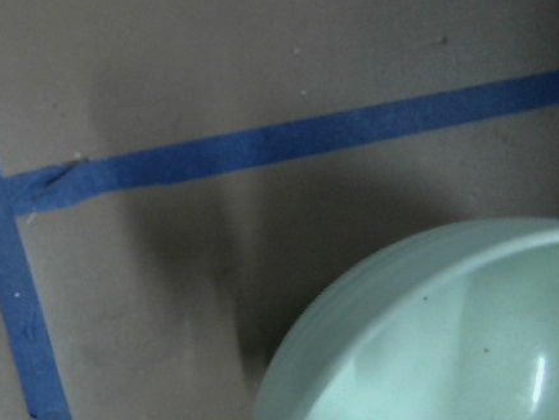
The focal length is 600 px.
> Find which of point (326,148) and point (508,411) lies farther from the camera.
point (508,411)
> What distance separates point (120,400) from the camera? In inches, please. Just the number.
6.6
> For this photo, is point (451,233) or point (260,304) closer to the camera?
point (451,233)
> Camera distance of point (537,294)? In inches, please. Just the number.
6.7
